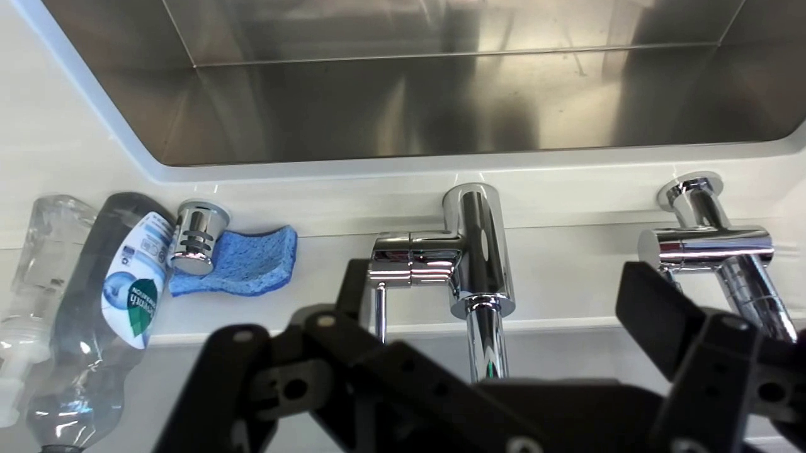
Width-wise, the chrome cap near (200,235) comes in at 0.035 m.
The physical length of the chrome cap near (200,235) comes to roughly 0.065 m.
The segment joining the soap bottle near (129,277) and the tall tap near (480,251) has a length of 0.282 m.
